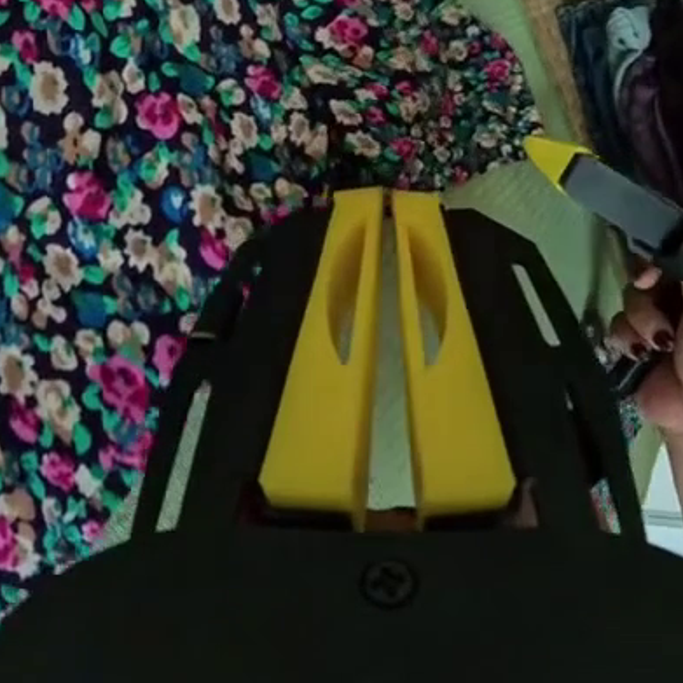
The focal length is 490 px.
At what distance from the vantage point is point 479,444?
7.3 cm

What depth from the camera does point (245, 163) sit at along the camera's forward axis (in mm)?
178

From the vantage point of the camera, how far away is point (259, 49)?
0.585 ft

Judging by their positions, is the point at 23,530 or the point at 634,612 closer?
the point at 634,612

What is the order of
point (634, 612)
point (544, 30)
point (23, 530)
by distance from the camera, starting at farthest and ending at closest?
point (544, 30) → point (23, 530) → point (634, 612)

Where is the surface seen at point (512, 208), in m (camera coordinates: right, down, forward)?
(0.118, -0.089, 0.318)

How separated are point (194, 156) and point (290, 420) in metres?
0.125

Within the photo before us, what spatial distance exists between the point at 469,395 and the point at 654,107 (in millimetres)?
428

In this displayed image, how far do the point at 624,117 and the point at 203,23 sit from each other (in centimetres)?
38.4

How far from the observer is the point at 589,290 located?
1.335 ft

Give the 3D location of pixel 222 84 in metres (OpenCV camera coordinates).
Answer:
(-0.048, -0.096, 0.170)

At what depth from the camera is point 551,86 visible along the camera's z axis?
365 millimetres

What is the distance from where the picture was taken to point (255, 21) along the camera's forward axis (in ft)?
0.577

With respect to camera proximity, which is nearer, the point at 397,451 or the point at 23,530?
the point at 23,530

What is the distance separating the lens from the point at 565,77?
380mm

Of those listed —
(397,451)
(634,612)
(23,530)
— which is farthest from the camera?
(397,451)

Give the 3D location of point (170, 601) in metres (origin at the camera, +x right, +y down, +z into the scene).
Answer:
(-0.021, 0.032, 0.055)

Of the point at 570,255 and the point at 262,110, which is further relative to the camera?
the point at 570,255

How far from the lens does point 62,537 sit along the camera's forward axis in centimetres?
14.5

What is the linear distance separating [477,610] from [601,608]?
15mm

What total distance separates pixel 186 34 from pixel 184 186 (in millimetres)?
60

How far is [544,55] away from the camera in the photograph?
35.7 cm

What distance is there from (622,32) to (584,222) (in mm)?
175
